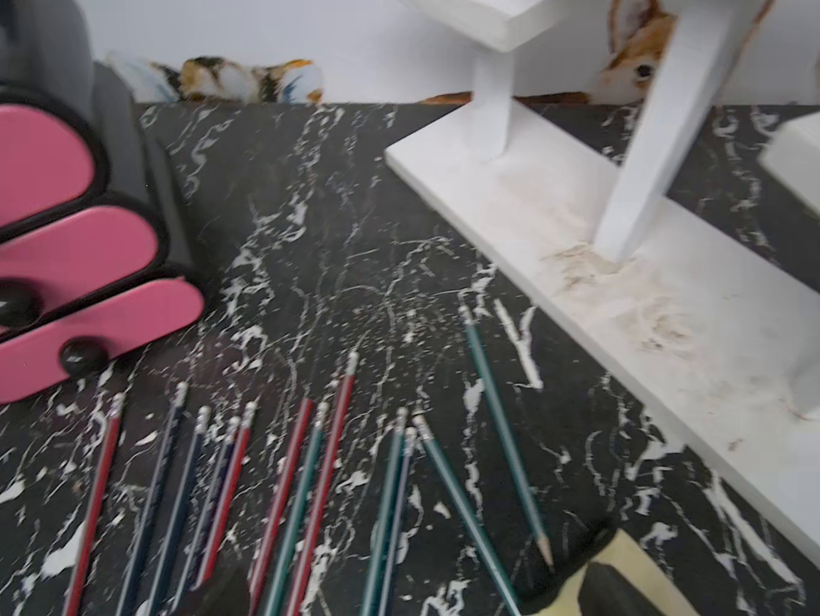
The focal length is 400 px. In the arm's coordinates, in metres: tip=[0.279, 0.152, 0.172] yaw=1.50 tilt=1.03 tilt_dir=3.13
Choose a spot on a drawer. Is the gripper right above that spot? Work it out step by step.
Drawer: at (17, 247)
Where the gripper would land: (447, 612)
Gap right in the image: about -0.247 m
Gap up in the image: about 0.172 m
Image right, in the arm's axes = (cos(yaw), sin(yaw)) = (cos(1.50), sin(1.50)) = (0.071, 0.997)
Image up, in the arm's axes = (-sin(yaw), cos(yaw)) = (-0.997, 0.071)
Move = gap right * image right + gap up * image up = -0.247 * (0.071, 0.997) + 0.172 * (-0.997, 0.071) = (-0.189, -0.234) m
Goal = tip + move = (0.279, 0.152) + (-0.189, -0.234) = (0.090, -0.082) m
Length of the move = sqrt((-0.189)^2 + (-0.234)^2) = 0.301 m
Lined up (within 0.02 m)? 0.301 >= 0.02, so no
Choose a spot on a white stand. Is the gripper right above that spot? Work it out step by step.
White stand: at (666, 341)
Where the gripper would land: (447, 612)
Gap right in the image: about 0.161 m
Gap up in the image: about 0.152 m
Image right, in the arm's axes = (cos(yaw), sin(yaw)) = (cos(1.50), sin(1.50)) = (0.071, 0.997)
Image up, in the arm's axes = (-sin(yaw), cos(yaw)) = (-0.997, 0.071)
Move = gap right * image right + gap up * image up = 0.161 * (0.071, 0.997) + 0.152 * (-0.997, 0.071) = (-0.140, 0.171) m
Goal = tip + move = (0.279, 0.152) + (-0.140, 0.171) = (0.139, 0.323) m
Length of the move = sqrt((-0.140)^2 + 0.171^2) = 0.221 m
Lined up (within 0.02 m)? 0.221 >= 0.02, so no
